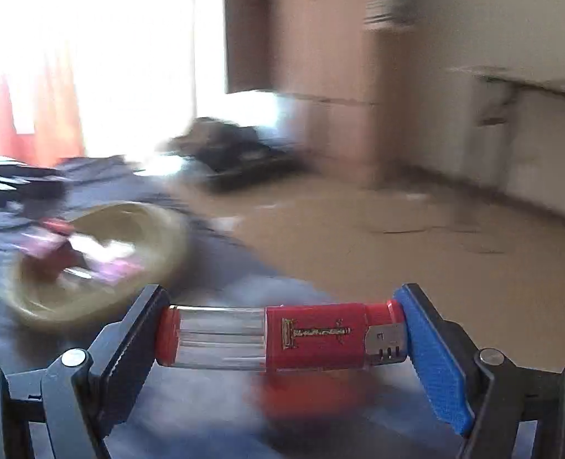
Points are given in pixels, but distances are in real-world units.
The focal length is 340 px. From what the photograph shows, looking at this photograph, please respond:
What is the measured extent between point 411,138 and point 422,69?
432 millimetres

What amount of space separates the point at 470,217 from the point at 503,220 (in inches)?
7.32

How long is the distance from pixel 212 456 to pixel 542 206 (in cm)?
193.0

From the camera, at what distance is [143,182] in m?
0.726

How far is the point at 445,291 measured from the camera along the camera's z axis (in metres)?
1.085

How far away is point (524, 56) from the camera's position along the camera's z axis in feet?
4.077

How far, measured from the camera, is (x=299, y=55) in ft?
6.073

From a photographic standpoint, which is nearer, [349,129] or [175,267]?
[175,267]

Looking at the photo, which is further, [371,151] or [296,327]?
[371,151]

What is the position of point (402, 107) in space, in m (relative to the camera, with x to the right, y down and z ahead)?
(0.705, -0.702, 1.817)

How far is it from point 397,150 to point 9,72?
2266 mm

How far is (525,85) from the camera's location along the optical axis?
41.76 inches

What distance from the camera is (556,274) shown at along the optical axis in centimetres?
106.2

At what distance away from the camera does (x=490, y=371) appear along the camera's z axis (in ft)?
0.229

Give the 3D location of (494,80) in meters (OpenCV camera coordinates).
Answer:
(0.951, -0.636, 1.199)

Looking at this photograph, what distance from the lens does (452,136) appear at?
5.732 feet

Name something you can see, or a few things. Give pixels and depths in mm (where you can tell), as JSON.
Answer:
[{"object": "red lighter", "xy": [280, 336], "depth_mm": 102}, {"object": "basin", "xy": [161, 225]}, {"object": "red packet", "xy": [311, 400]}]

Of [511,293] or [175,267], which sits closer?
[175,267]
